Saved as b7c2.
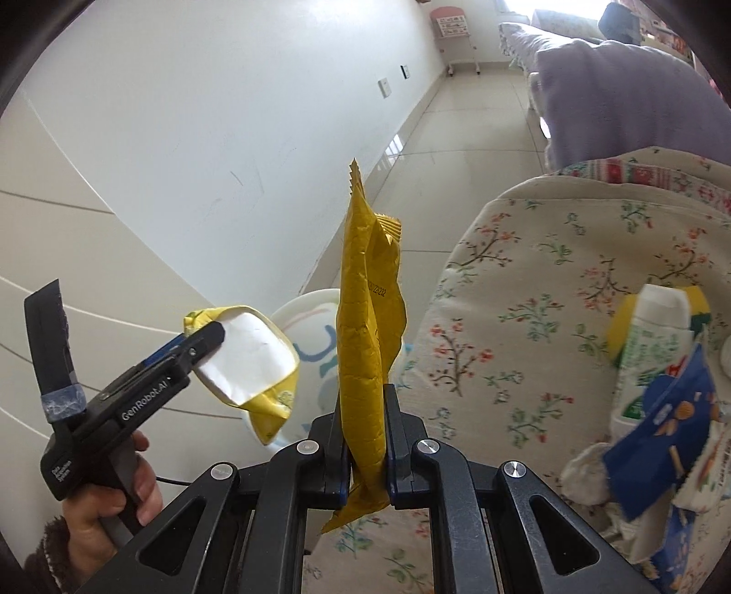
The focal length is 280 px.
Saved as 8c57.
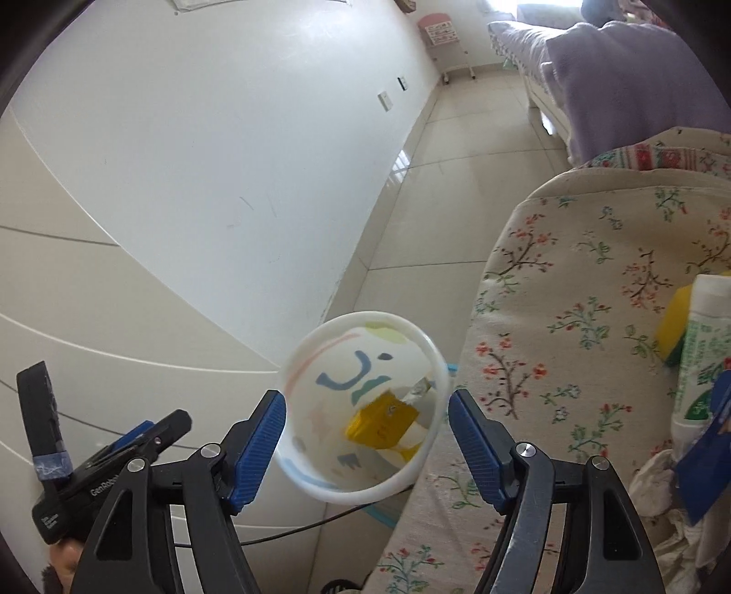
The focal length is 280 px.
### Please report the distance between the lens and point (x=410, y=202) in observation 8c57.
Measured from the camera, point (x=410, y=202) in observation 8c57 is 91.9 centimeters away.

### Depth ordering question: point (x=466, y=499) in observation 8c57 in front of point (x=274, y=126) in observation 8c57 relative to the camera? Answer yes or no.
yes

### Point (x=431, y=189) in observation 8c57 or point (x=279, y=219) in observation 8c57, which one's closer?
Depth-wise, of point (x=279, y=219) in observation 8c57 and point (x=431, y=189) in observation 8c57, the nearer is point (x=279, y=219) in observation 8c57.

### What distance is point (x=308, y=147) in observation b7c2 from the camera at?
Along the camera's viewing axis, point (x=308, y=147) in observation b7c2 is 62.1 centimeters out.

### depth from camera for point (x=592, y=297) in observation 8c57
The range from the camera to point (x=592, y=297) in observation 8c57 is 16.8 centimeters.

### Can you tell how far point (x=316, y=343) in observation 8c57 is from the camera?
From where the picture was taken, point (x=316, y=343) in observation 8c57 is about 31.1 centimeters away.

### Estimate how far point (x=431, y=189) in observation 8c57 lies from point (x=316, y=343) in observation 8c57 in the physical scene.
Between point (x=316, y=343) in observation 8c57 and point (x=431, y=189) in observation 8c57, the distance is 82.8 centimeters.

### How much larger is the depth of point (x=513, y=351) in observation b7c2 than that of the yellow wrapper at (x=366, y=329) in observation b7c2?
With the yellow wrapper at (x=366, y=329) in observation b7c2 set to zero depth, point (x=513, y=351) in observation b7c2 sits at 11.9 centimeters.

